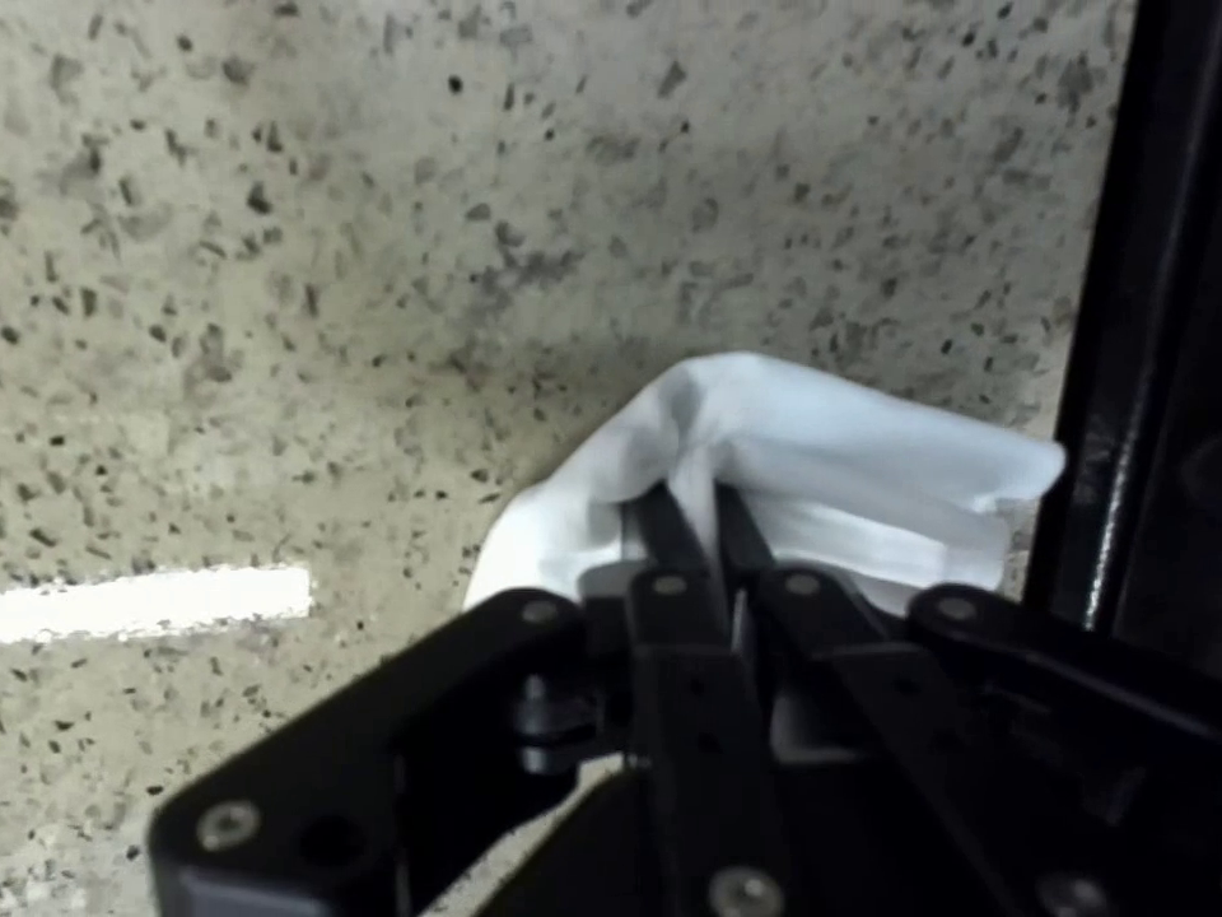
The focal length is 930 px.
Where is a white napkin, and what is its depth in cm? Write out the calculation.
Pixel: (875, 479)
Opposite edges: (548, 479), (1049, 485)
Apparent span = √((1049 − 548)² + (485 − 479)²) = 501 px
Actual span ≈ 9.3 cm
Distance from the camera = focal length × actual span ÷ apparent span = 930 × 9.3 ÷ 501 = 17.3 cm
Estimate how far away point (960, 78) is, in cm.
15.6
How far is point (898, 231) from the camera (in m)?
0.16
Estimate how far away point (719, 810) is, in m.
0.08
